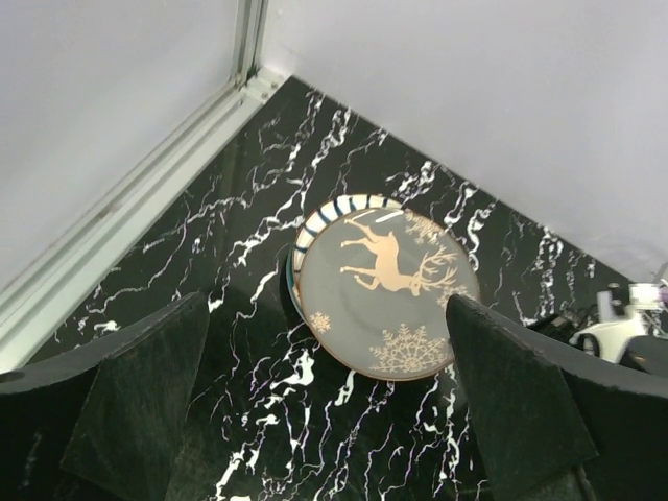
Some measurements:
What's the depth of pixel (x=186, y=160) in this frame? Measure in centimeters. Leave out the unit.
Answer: 53.6
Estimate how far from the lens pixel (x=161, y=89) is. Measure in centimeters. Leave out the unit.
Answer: 50.3
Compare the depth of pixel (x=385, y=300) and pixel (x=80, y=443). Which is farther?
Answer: pixel (x=385, y=300)
